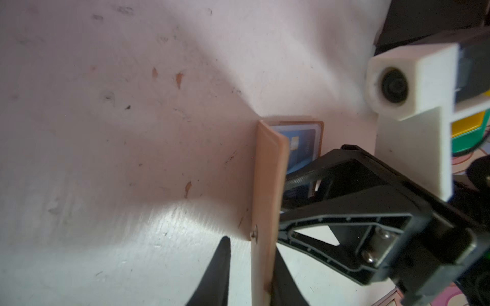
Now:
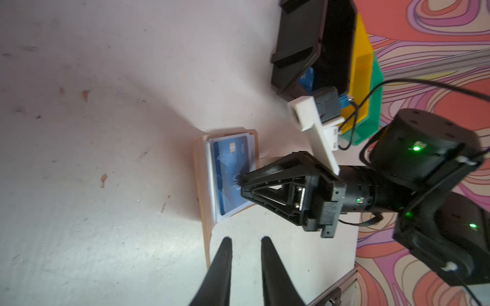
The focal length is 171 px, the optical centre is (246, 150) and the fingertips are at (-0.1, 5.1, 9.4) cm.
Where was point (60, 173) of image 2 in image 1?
[146, 179]
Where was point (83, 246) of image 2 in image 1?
[161, 264]
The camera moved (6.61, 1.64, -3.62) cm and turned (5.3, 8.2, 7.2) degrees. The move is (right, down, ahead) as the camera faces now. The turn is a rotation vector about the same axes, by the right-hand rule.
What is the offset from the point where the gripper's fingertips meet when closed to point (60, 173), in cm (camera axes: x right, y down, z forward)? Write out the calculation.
Same point in image 1: (146, 179)
Lens distortion: small
Corrected for the turn = (146, 179) rotated by (-5.3, -8.2, -7.2) degrees = (113, 215)
Disparity in x = 113 − 60 = 53 px
Pixels from centre = 113 − 246 = -133 px
Depth = (focal length × move right − pixels from centre × move ahead) ÷ disparity = (171 × 6.61 − (-133) × (-3.62)) ÷ 53 = (1130.31 − 481.46) ÷ 53 = 648.85 ÷ 53 = 12.2 cm
Right of the camera ≈ -13.4 cm
Down from the camera ≈ 1.5 cm
From the fingertips = (right, down, depth) − fingertips = (-13.4, 1.5, 12.2) − (-0.1, 5.1, 9.4) = (-13.3, -3.6, 2.8) cm
If I closed now, would that point be between the fingertips? no
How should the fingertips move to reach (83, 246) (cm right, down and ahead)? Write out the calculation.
Same point in image 1: (161, 264)
Lens distortion: small
Corrected for the turn = (161, 264) rotated by (-5.3, -8.2, -7.2) degrees = (139, 313)
Disparity in y = 313 − 246 = 67 px
Pixels from centre = 313 − 150 = 163 px
Depth = (focal length × move down − pixels from centre × move ahead) ÷ disparity = (171 × 1.64 − 163 × (-3.62)) ÷ 67 = (280.44 − (-590.06)) ÷ 67 = 870.5 ÷ 67 = 13.0 cm
Right of the camera ≈ -12.5 cm
Down from the camera ≈ 6.9 cm
From the fingertips = (right, down, depth) − fingertips = (-12.5, 6.9, 13.0) − (-0.1, 5.1, 9.4) = (-12.4, 1.8, 3.6) cm
If I closed now, would that point be between the fingertips? no
